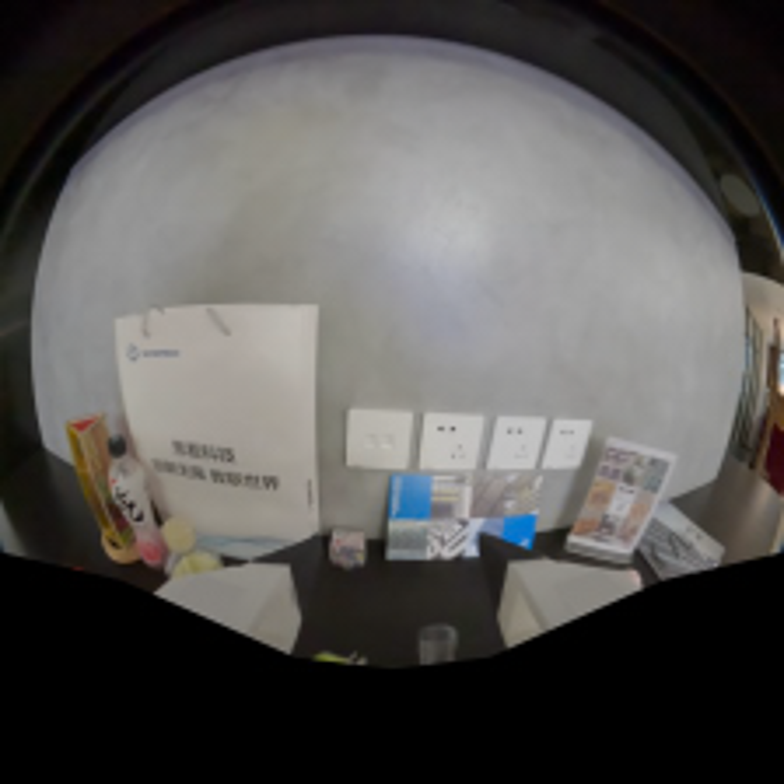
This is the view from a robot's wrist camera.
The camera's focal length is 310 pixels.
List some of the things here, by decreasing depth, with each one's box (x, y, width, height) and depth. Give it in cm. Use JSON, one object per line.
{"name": "white wall socket", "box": [542, 420, 50, 49], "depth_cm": 42.9}
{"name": "white wall socket", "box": [486, 416, 60, 53], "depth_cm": 42.5}
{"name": "white wall socket", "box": [420, 413, 63, 56], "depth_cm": 41.8}
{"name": "white wall socket", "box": [346, 410, 67, 59], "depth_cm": 41.0}
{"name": "small patterned cube", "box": [329, 528, 35, 42], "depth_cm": 40.9}
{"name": "white paper bag", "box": [116, 304, 202, 238], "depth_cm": 28.5}
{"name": "clear glass cup", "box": [420, 623, 38, 42], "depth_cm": 25.3}

